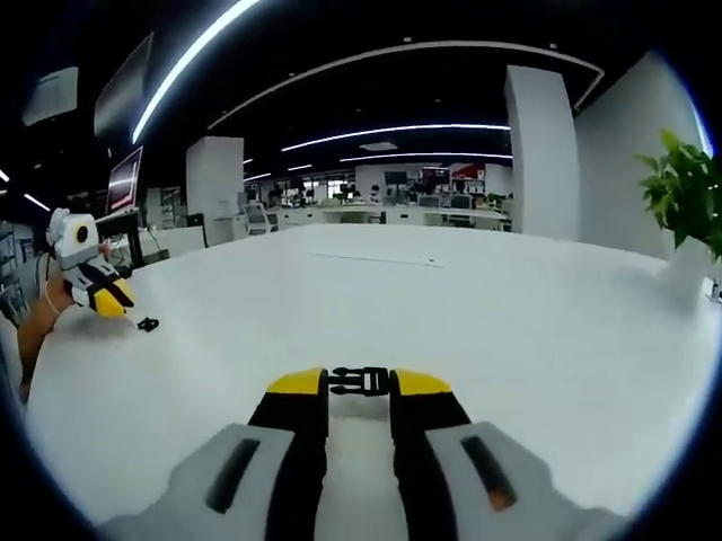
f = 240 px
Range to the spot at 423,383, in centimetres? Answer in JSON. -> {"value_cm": 9.4}
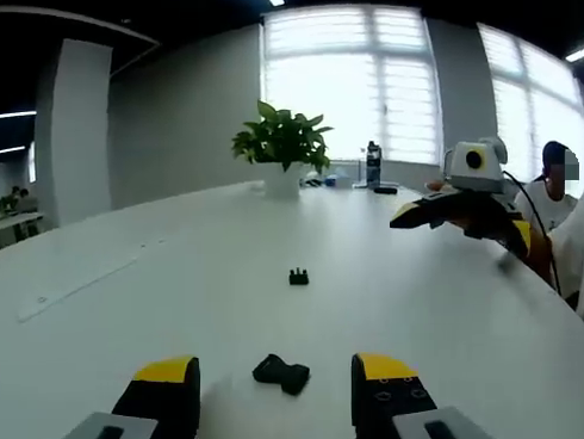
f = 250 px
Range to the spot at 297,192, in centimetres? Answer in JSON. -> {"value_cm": 92.5}
